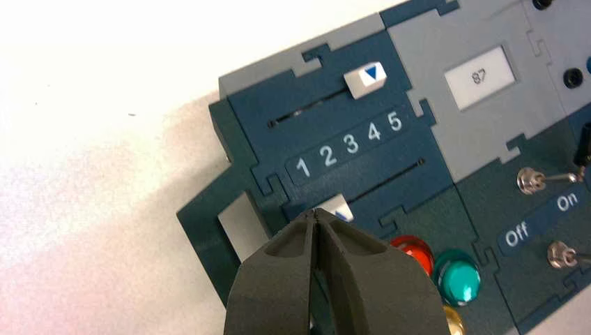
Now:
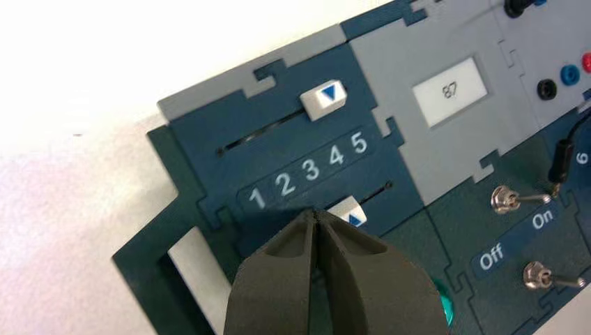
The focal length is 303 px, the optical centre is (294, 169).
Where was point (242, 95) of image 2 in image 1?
[292, 74]
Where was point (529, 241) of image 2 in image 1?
[554, 221]
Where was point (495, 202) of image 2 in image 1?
[521, 182]
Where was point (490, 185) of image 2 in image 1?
[516, 167]
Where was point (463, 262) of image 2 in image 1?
[489, 238]
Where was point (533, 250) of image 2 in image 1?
[558, 230]
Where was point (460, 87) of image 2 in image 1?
[489, 74]
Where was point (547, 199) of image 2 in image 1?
[573, 179]
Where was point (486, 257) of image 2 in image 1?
[511, 234]
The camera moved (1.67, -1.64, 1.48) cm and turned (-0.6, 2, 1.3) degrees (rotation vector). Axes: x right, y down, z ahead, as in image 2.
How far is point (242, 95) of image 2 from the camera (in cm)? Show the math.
In image 1: (292, 74)
Lens distortion: small
Without the rotation = (292, 74) rotated by (0.6, -2, -1.3) degrees = (279, 71)
Disparity in x = 279 - 242 = 37 px
Pixels from centre = 279 - 294 = -15 px
Depth = (focal length × move right - pixels from centre × move ahead) / disparity = (303 × 1.67 - (-15) × 1.48) / 37 = (506.01 - (-22.2)) / 37 = 528.21 / 37 = 14.3 cm
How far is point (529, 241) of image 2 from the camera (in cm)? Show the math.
In image 1: (554, 221)
Lens distortion: small
Without the rotation = (554, 221) rotated by (0.6, -2, -1.3) degrees = (537, 211)
Disparity in y = 211 - 241 = -30 px
Pixels from centre = 211 - 169 = 42 px
Depth = (focal length × move down - pixels from centre × move ahead) / disparity = (303 × (-1.64) - 42 × 1.48) / (-30) = (-496.92 - 62.16) / (-30) = -559.08 / (-30) = 18.6 cm
